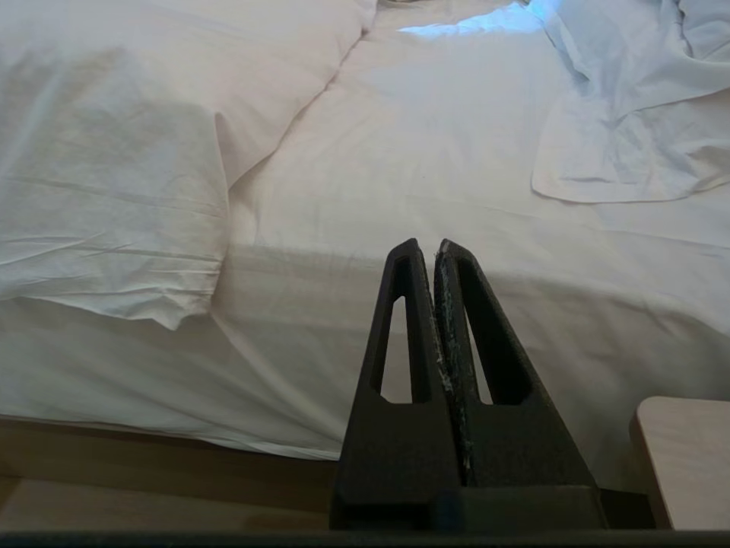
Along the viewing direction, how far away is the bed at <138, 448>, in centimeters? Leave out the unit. 72.6
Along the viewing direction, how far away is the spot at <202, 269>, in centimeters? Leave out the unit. 37.3
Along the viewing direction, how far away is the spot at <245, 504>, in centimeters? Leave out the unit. 78.6
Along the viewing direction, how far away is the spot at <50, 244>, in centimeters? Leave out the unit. 39.5
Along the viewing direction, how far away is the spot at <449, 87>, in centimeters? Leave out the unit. 59.4
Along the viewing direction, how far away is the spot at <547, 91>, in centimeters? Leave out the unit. 55.5
